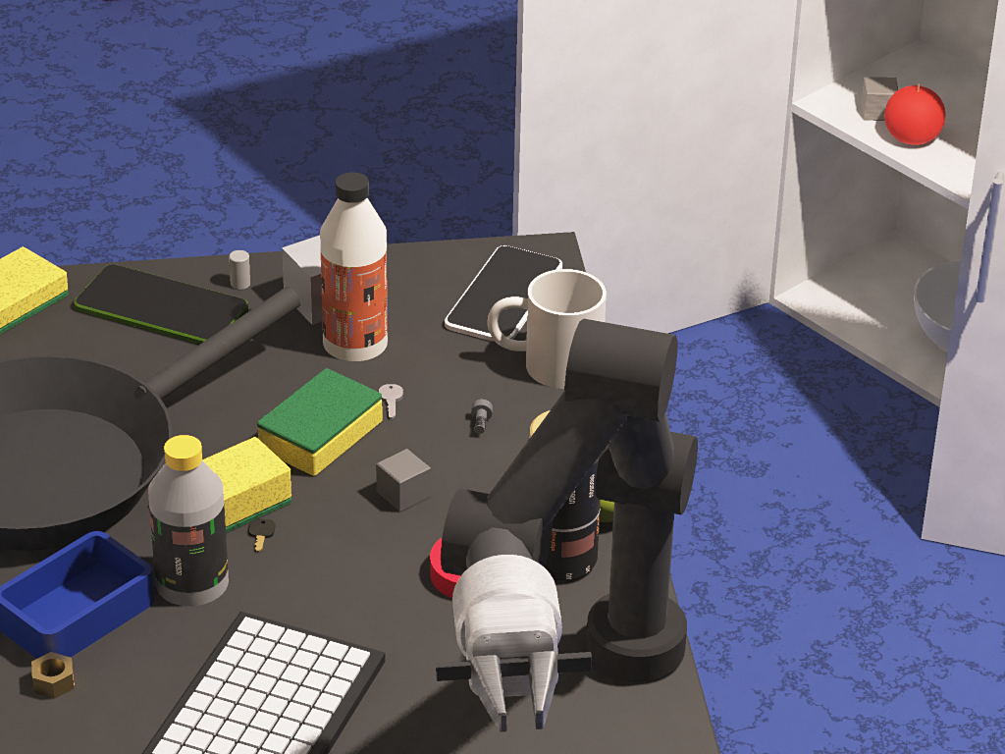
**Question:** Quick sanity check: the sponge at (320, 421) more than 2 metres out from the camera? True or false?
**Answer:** true

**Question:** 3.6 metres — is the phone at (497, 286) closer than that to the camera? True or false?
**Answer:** true

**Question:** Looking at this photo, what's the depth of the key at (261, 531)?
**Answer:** Close to 2.40 metres.

